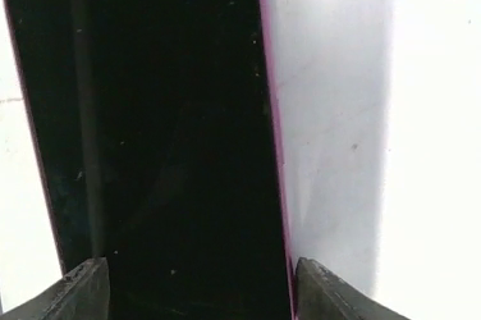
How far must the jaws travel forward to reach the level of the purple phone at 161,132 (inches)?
For the fingertips to be even with the purple phone at 161,132, the arm must advance 1.0 inches.

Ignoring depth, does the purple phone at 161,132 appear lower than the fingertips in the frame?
No.

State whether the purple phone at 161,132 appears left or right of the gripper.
Compared with the jaws, the purple phone at 161,132 is off to the left.

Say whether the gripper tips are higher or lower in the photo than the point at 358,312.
In the photo, the gripper tips appear higher than the point at 358,312.

